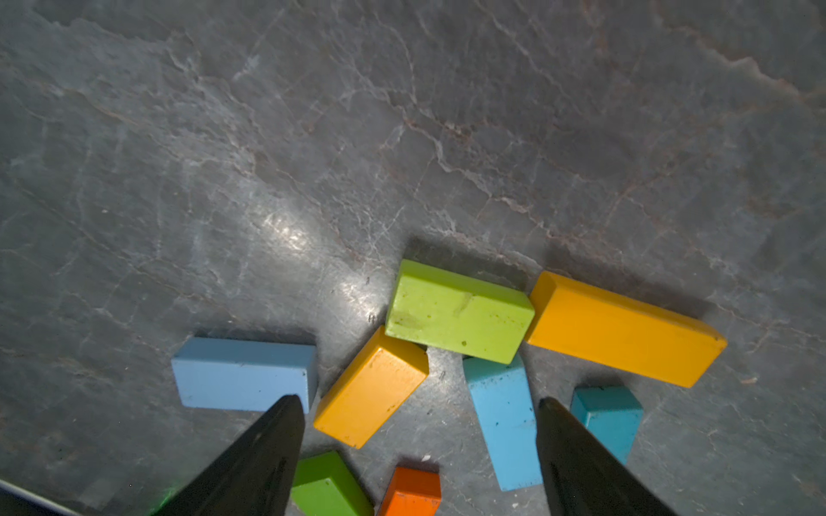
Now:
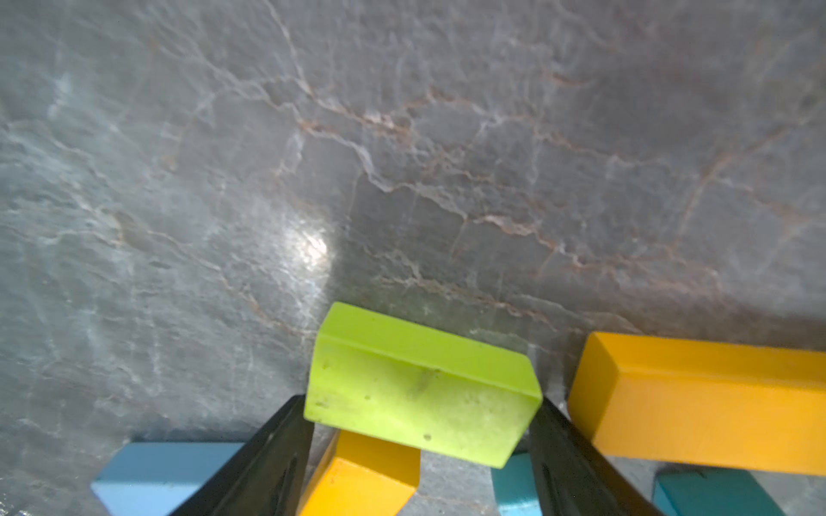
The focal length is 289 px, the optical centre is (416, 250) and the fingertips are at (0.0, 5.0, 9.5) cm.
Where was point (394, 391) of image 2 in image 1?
[446, 311]
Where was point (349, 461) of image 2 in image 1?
[387, 352]
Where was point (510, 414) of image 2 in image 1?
[516, 325]
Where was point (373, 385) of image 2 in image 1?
[433, 307]
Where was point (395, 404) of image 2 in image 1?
[445, 320]
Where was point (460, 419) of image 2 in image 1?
[486, 329]
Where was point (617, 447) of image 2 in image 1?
[545, 340]
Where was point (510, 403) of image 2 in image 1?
[517, 318]
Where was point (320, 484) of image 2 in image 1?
[360, 368]
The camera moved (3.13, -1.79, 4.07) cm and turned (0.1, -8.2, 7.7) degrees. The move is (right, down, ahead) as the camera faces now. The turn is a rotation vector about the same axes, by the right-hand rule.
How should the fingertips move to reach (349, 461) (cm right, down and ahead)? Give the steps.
Match in image 1: (387, 352)
Lens distortion: small
Without the rotation = (387, 352) rotated by (-0.1, 8.2, -7.7) degrees = (442, 353)
Parallax in y = 353 - 461 = -108 px
Pixels from centre = 353 - 250 = 103 px
Depth = (focal length * move down - pixels from centre * move ahead) / parallax = (289 * (-1.79) - 103 * 4.07) / (-108) = (-517.31 - 419.21) / (-108) = -936.52 / (-108) = 8.7 cm
Right of the camera: about -2.0 cm
Down from the camera: about 6.0 cm
Offset = (right, down, depth) - fingertips = (-2.0, 6.0, 8.7) - (0.0, 5.0, 9.5) = (-2.0, 1.0, -0.8) cm
Is that point where the fingertips would close? maybe
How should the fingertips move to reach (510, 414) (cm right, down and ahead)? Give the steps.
Match in image 1: (516, 325)
Lens distortion: small
Without the rotation = (516, 325) rotated by (-0.1, 8.2, -7.7) degrees = (575, 313)
Parallax in y = 313 - 414 = -101 px
Pixels from centre = 313 - 250 = 63 px
Depth = (focal length * move down - pixels from centre * move ahead) / parallax = (289 * (-1.79) - 63 * 4.07) / (-101) = (-517.31 - 256.41) / (-101) = -773.72 / (-101) = 7.7 cm
Right of the camera: about 2.5 cm
Down from the camera: about 4.1 cm
Offset = (right, down, depth) - fingertips = (2.5, 4.1, 7.7) - (0.0, 5.0, 9.5) = (2.5, -0.9, -1.8) cm
Is that point where the fingertips would close? maybe
